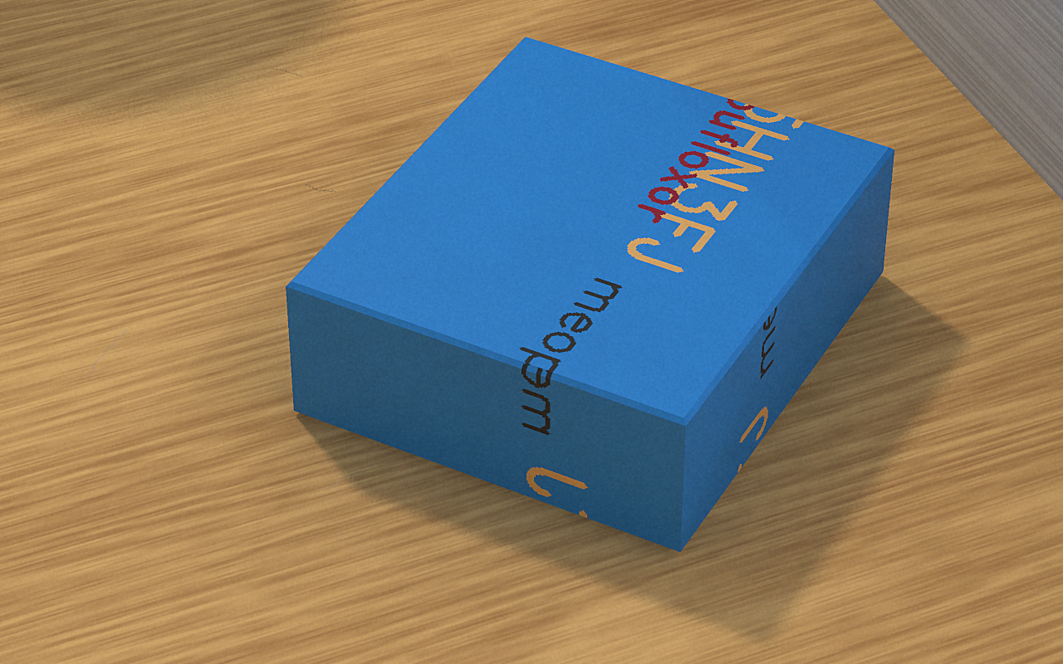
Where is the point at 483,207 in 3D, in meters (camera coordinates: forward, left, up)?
(0.522, 0.008, 0.021)

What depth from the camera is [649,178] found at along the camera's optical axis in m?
0.529

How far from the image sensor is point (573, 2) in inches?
24.53

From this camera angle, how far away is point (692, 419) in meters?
0.482

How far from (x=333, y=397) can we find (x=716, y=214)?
0.237 ft

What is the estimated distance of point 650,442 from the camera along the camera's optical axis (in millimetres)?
486

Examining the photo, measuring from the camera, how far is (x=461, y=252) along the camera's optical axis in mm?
513

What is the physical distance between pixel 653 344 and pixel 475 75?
0.410ft

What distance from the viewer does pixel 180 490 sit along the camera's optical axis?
20.08 inches

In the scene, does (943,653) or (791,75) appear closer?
(943,653)

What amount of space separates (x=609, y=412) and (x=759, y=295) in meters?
0.036

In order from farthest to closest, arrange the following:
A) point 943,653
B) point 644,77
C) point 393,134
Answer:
point 393,134 → point 644,77 → point 943,653

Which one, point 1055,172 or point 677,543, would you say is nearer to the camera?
point 677,543

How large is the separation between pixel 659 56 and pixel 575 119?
7.0 centimetres

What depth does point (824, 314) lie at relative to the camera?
52.9cm

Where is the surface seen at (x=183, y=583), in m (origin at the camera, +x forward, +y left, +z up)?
(0.493, 0.056, -0.041)

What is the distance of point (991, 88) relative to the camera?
0.586 meters

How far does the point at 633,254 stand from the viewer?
1.681ft

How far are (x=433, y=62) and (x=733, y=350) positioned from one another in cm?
13.7

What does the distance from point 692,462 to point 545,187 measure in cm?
6.4

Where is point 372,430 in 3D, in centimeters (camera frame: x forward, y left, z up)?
(51.7, 2.7, -1.7)

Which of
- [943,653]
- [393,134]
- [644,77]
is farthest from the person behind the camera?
[393,134]
